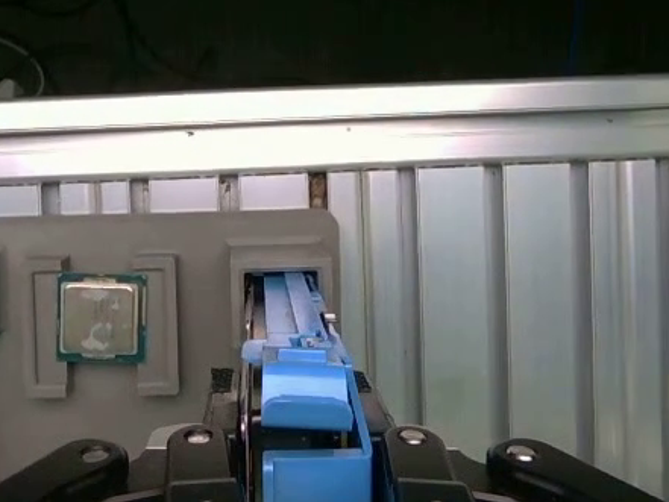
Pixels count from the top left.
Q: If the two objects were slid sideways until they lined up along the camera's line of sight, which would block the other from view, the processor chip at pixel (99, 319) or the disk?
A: The disk.
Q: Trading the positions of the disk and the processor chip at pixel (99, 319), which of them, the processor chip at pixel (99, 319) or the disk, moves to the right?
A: The processor chip.
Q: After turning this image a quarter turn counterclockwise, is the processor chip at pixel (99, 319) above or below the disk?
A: Below.
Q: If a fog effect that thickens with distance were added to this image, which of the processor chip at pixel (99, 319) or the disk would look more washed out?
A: The processor chip.
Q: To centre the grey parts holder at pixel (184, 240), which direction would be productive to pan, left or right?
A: Left.
